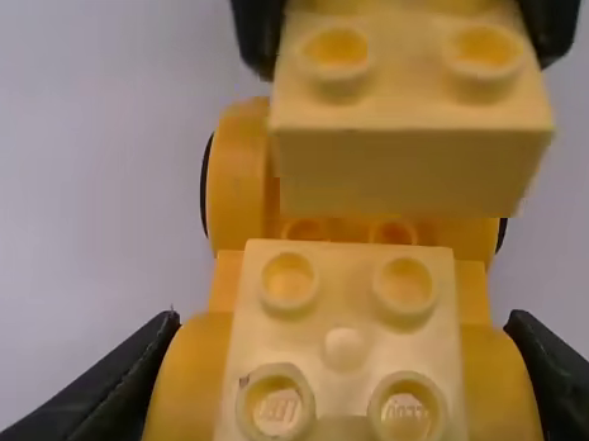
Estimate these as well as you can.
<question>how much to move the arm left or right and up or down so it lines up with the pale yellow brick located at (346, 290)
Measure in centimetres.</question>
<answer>That's 0.2 cm to the right and 2.4 cm up.</answer>
